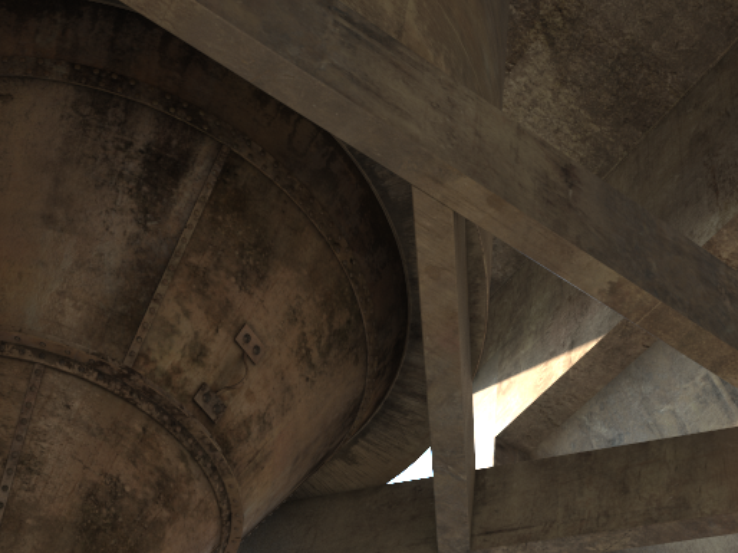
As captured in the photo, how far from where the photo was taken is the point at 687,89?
38.8ft

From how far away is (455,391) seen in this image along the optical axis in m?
6.36

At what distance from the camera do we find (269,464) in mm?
6091

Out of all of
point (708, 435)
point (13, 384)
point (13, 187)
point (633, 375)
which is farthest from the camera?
point (633, 375)

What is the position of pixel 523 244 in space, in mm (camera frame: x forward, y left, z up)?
(5762, -690, 138)

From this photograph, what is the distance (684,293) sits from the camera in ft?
19.8

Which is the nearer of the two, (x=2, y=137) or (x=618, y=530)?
(x=2, y=137)

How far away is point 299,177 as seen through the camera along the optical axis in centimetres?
615

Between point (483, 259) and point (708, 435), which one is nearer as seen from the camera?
point (483, 259)

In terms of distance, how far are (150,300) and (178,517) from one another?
0.95 metres

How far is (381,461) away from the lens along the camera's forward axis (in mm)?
7692

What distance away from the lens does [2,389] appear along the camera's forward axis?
5.28 m

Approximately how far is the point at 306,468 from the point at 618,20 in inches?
248

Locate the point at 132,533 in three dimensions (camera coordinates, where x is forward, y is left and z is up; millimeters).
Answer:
(5346, 1011, -1081)

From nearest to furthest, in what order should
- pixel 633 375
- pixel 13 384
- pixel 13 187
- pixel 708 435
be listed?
pixel 13 384, pixel 13 187, pixel 708 435, pixel 633 375

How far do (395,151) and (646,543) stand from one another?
283 cm

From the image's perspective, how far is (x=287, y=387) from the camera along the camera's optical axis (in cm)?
607

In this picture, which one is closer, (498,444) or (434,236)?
(434,236)

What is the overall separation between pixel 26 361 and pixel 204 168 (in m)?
1.19

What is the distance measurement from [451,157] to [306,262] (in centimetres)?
94

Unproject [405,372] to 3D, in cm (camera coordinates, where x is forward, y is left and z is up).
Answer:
(721, -20, -54)

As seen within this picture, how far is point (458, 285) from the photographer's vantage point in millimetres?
6083

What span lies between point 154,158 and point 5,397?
1.25 metres
